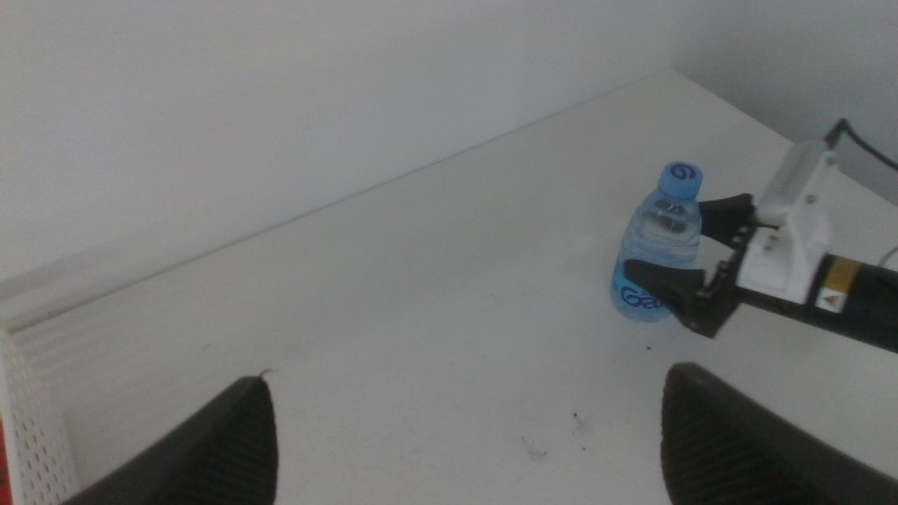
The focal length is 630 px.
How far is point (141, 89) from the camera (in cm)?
52.6
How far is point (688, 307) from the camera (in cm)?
48.8
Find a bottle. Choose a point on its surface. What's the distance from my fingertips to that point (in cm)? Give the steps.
Where the fingertips would meet: pixel (476, 408), depth ≈ 11.9 cm
Bottle: pixel (662, 233), depth ≈ 51.2 cm
Forward = object depth − fingertip depth = 51.2 − 11.9 = 39.3 cm
Right of the fingertips ≈ 16.3 cm
Down from the fingertips ≈ -4.7 cm
Total distance = √(forward² + right² + down²) = √(39.3² + 16.3² + (-4.7)²) = 42.8 cm
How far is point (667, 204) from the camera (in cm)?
50.3
